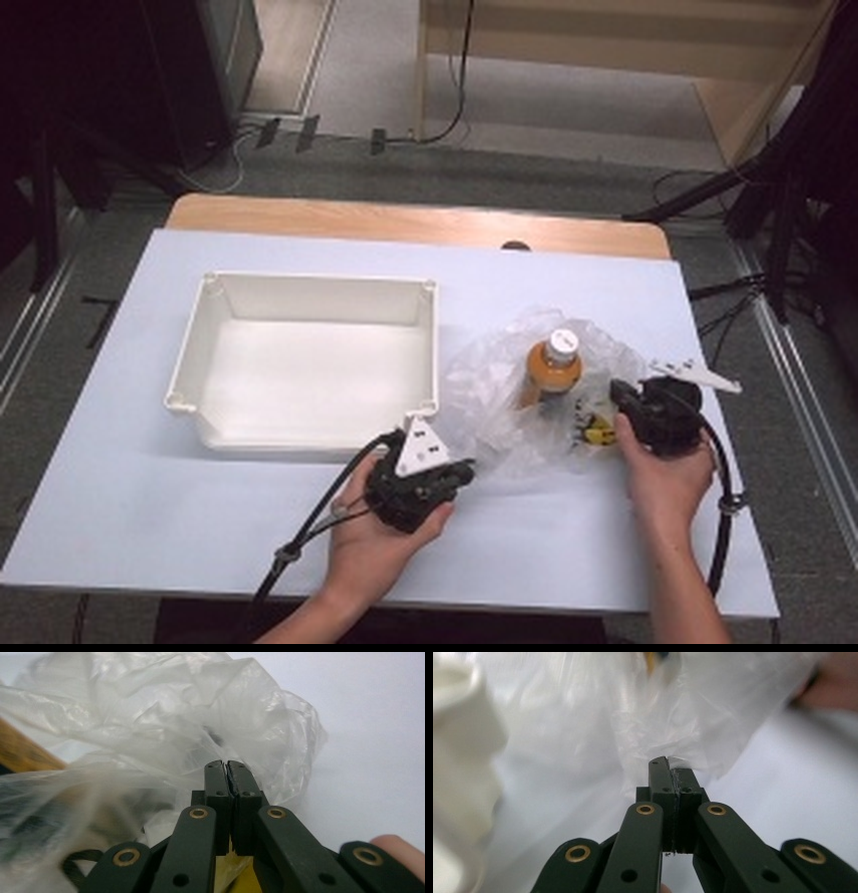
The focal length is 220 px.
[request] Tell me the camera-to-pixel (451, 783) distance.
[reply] Somewhere near 6.5 cm.
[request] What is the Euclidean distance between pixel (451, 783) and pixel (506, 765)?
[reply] About 7.8 cm apart.
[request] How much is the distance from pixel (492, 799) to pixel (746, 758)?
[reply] Roughly 17.1 cm in a straight line.
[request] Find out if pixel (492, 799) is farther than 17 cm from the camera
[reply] No
